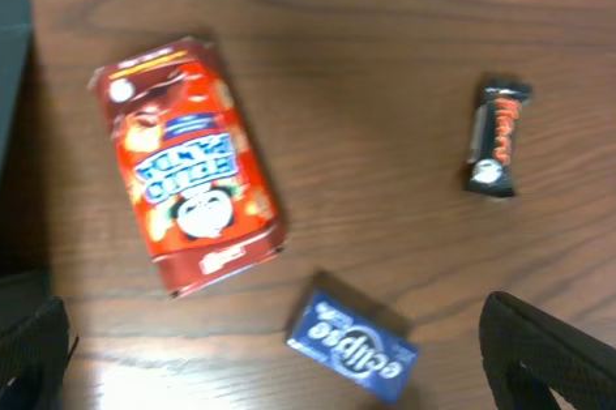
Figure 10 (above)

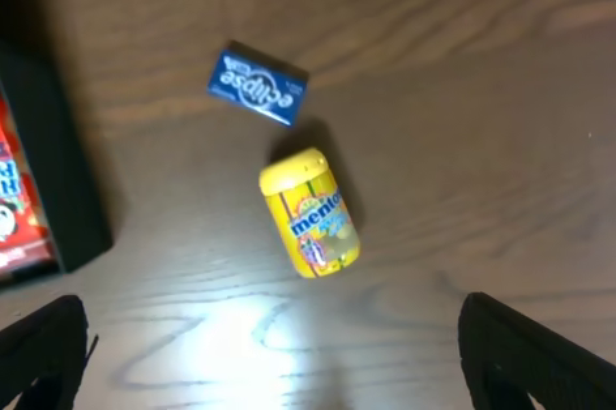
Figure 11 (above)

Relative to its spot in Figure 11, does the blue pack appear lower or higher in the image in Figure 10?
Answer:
Lower.
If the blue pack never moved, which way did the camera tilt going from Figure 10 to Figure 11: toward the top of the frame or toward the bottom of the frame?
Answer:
Toward the bottom of the frame.
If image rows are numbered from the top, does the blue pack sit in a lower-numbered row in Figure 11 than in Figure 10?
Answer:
Yes.
